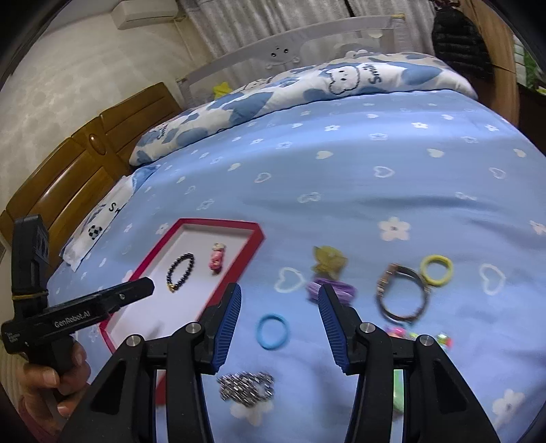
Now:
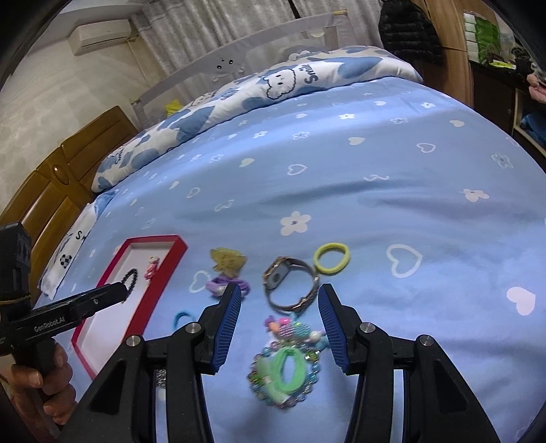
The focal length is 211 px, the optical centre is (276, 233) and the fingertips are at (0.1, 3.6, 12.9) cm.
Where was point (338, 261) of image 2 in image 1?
[442, 274]
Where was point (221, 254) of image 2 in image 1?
[331, 253]
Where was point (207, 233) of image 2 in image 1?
[291, 225]
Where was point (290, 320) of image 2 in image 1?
[406, 330]
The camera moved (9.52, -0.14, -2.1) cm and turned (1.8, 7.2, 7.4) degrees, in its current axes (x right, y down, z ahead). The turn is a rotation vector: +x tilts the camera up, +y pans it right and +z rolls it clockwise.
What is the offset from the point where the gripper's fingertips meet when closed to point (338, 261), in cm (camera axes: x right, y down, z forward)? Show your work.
Same point in image 1: (442, 274)
Lens distortion: too large to triangulate
Estimated depth ≈ 21.3 cm
Right of the camera ≈ 6.4 cm
Down from the camera ≈ 2.9 cm
From the fingertips = (right, down, depth) - fingertips = (6.4, 2.9, 21.3) - (0.1, 3.6, 12.9) = (6.3, -0.7, 8.4) cm
Would closing now pinch that exact spot? no
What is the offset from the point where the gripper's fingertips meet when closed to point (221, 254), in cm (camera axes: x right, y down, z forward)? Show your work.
Same point in image 1: (331, 253)
Lens distortion: small
Without the rotation = (331, 253) rotated by (-1.8, -7.2, -7.4) degrees = (306, 254)
Disparity in x = 306 - 221 = 85 px
Pixels from centre = 306 - 276 = 30 px
Depth = (focal length × move right - pixels from centre × move ahead) / disparity = (211 × 9.52 - 30 × (-2.1)) / 85 = (2008.72 - (-63)) / 85 = 2071.72 / 85 = 24.4 cm
Right of the camera = (x - centre x) × depth / focal length = (221 - 276) × 24.4 / 211 = -6.4 cm
Down from the camera = (y - centre y) × depth / focal length = (254 - 233) × 24.4 / 211 = 2.4 cm
From the fingertips = (right, down, depth) - fingertips = (-6.4, 2.4, 24.4) - (0.1, 3.6, 12.9) = (-6.5, -1.2, 11.5) cm
Would closing now pinch that exact spot? no
